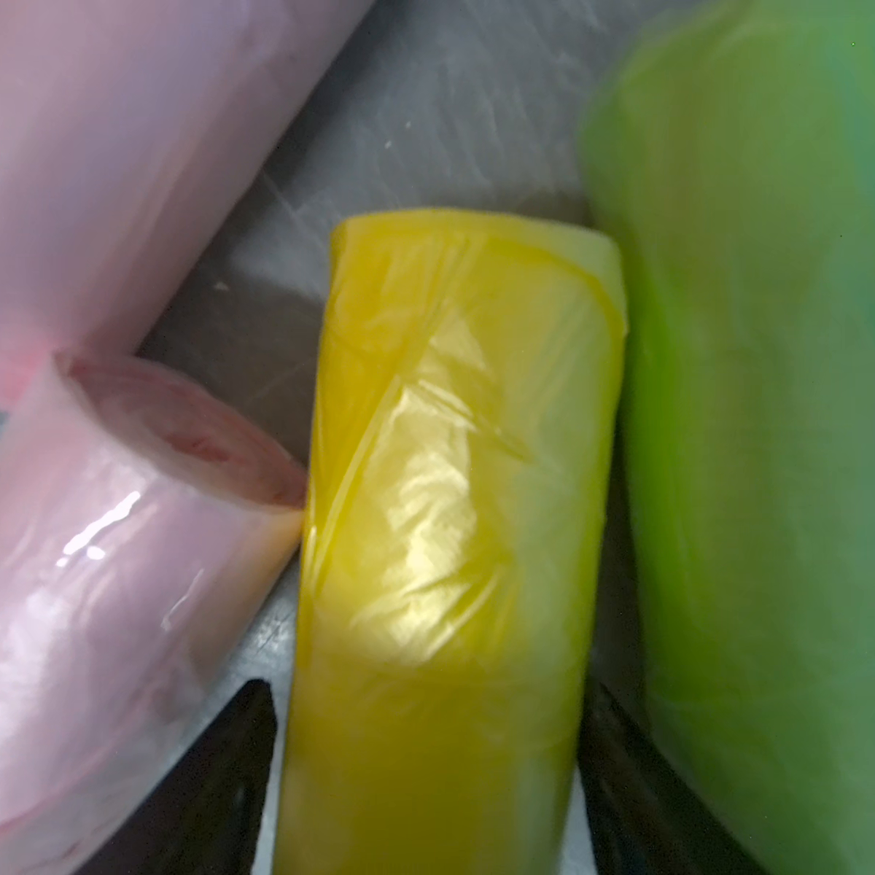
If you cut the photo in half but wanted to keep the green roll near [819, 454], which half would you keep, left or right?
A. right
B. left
A
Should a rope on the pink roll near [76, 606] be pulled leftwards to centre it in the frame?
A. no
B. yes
A
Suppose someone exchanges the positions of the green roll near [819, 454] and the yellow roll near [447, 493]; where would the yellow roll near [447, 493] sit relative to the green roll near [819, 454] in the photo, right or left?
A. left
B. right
B
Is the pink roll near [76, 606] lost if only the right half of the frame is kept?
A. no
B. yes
B
